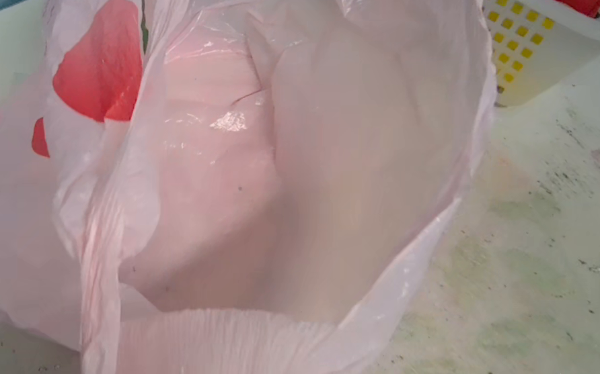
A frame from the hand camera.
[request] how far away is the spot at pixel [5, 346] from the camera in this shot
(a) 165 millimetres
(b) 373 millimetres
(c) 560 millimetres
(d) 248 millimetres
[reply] (d)
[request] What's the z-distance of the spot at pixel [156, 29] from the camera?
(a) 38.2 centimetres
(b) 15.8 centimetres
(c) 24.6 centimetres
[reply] (b)
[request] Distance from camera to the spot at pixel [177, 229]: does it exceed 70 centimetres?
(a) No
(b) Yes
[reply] (a)
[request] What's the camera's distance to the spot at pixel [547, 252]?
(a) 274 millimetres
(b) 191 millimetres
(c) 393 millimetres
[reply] (c)
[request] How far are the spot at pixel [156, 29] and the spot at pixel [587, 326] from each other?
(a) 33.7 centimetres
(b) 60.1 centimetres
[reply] (a)
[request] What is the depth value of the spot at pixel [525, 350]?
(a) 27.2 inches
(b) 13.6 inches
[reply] (b)
